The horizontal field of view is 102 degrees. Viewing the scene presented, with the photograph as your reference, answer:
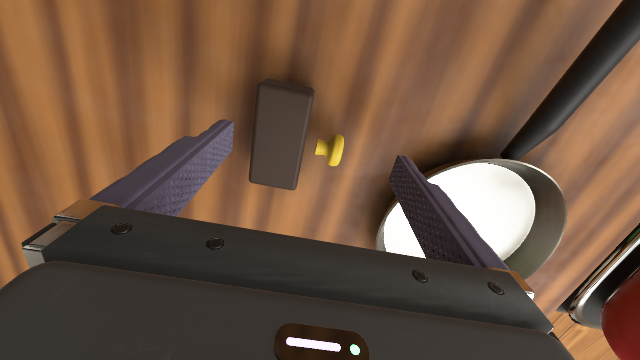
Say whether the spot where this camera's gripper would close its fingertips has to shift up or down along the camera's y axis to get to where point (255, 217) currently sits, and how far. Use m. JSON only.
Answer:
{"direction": "down", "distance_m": 0.064}

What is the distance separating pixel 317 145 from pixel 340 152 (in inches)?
0.81

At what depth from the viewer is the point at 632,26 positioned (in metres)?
0.156

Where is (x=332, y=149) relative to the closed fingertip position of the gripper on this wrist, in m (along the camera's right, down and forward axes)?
(0.014, -0.003, 0.008)

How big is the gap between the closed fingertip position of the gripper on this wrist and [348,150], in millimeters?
57

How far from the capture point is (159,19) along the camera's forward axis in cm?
20.4

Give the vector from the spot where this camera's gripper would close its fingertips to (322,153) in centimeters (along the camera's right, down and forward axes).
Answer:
(0.6, -0.1, 1.7)

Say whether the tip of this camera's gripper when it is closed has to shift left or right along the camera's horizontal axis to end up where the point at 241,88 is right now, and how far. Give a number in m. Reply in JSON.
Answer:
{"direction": "left", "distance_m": 0.065}

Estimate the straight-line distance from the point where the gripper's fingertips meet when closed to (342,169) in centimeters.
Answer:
6.3

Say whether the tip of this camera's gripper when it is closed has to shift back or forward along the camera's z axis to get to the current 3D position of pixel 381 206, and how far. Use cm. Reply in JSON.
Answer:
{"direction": "forward", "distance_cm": 7.6}

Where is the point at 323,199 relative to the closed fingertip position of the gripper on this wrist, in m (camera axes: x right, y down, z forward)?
(0.008, 0.043, 0.073)

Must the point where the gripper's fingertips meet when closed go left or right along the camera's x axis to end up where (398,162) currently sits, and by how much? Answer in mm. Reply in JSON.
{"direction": "right", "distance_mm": 65}

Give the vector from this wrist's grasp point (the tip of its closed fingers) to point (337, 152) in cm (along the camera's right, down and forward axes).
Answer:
(1.8, -0.1, 0.7)

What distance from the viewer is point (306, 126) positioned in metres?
0.209

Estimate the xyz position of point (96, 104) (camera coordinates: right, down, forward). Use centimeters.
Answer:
(-20.2, -6.8, 23.5)

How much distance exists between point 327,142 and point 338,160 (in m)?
0.019

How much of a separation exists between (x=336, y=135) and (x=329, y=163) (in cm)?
2.4

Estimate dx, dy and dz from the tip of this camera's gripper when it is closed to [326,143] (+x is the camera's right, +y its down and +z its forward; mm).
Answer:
(9, -9, 15)

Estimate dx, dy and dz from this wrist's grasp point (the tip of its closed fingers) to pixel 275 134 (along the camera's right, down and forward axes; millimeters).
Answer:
(-32, -15, 4)

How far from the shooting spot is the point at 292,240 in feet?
0.255
